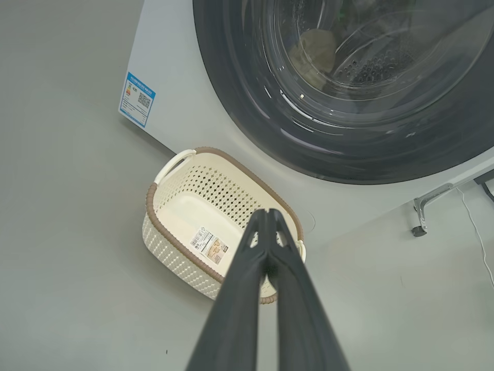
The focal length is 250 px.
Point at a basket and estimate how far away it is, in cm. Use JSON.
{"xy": [178, 206], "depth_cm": 56.5}
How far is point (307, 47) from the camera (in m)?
0.406
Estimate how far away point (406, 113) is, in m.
0.402
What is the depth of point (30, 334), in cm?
33.6
